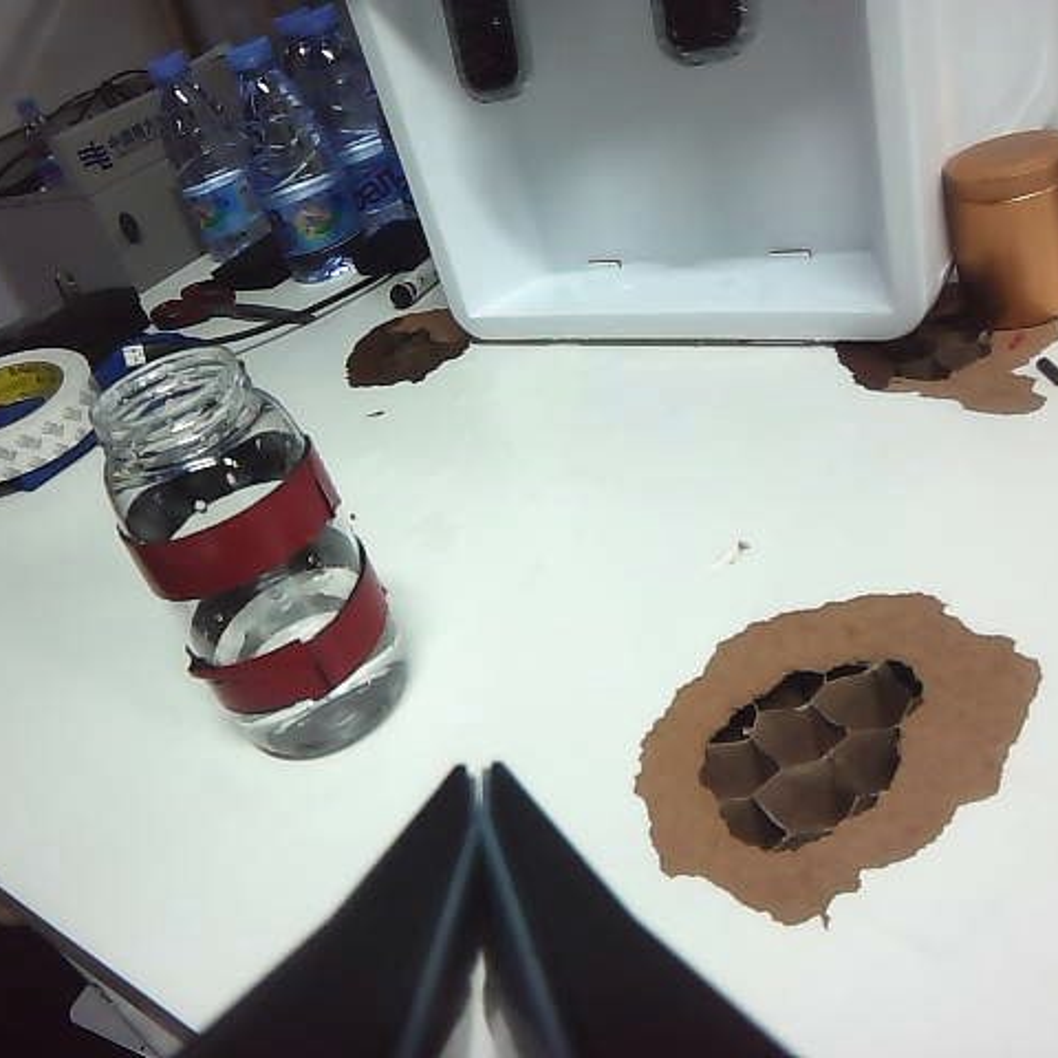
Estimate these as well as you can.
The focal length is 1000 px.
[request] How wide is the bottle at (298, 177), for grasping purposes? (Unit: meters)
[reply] Close to 0.060 meters.
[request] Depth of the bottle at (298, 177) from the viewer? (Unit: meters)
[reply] Around 0.720 meters.
